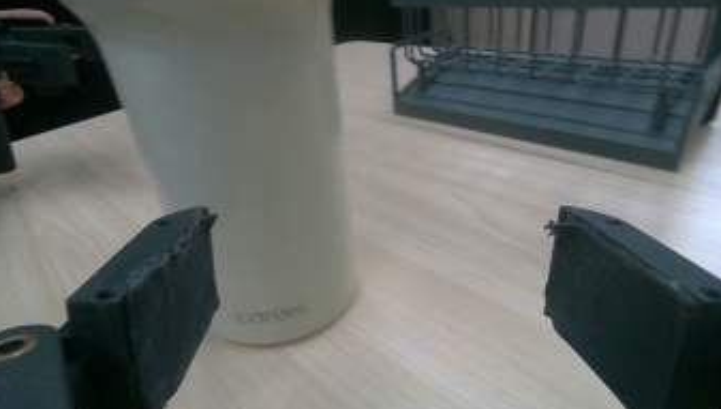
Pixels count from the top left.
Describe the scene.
A robot gripper's two dark jaws reach over a light wood-grain table. A cream-colored tumbler stands close by on the left, and a dark wire rack sits farther back on the right. Some dark equipment is partly visible at the upper left.
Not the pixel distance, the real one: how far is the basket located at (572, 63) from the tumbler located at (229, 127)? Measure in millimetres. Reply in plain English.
Straight-line distance, the basket located at (572, 63) to the tumbler located at (229, 127): 321 mm.
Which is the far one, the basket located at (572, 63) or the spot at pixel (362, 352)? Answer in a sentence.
Between the basket located at (572, 63) and the spot at pixel (362, 352), the one lying at greater depth is the basket located at (572, 63).
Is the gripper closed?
No, its jaws are apart.
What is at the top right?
It is a dark metal wire rack with a solid tray-like base.
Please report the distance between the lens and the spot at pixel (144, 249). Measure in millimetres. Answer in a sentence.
The distance from the camera to the spot at pixel (144, 249) comes out to 76 mm.
